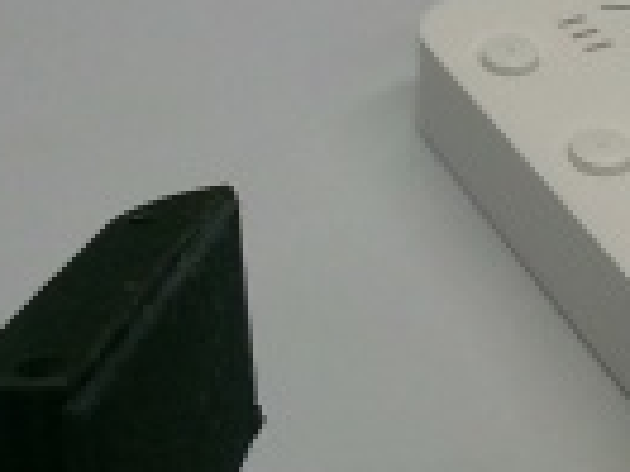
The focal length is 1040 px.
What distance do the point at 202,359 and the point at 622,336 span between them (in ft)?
0.45

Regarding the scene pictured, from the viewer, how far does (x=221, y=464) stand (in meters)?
0.10

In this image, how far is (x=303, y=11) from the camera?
0.34m

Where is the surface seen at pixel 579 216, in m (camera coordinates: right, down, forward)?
(0.057, -0.004, 0.219)

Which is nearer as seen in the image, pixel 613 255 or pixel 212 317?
pixel 212 317

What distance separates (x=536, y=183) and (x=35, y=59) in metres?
0.18

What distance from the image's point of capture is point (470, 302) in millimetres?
245

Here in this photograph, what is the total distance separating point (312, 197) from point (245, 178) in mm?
21

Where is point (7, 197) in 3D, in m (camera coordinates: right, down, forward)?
(-0.079, -0.009, 0.292)

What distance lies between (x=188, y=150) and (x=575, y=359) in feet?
0.42

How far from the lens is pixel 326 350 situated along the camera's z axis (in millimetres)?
240

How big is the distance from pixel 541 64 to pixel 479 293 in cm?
6.1

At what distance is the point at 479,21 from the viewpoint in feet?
0.91

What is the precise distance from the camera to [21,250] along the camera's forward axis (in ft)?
0.91

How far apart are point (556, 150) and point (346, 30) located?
117 millimetres

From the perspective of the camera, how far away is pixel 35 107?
0.32 metres

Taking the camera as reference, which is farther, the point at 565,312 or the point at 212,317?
the point at 565,312

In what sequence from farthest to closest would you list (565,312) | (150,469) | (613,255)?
(565,312), (613,255), (150,469)

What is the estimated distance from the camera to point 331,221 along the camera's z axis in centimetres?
27.2

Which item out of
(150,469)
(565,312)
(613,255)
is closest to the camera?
(150,469)

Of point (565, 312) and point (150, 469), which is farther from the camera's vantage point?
point (565, 312)

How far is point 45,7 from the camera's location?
360mm

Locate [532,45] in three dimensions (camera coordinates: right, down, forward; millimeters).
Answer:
(56, -49, 263)
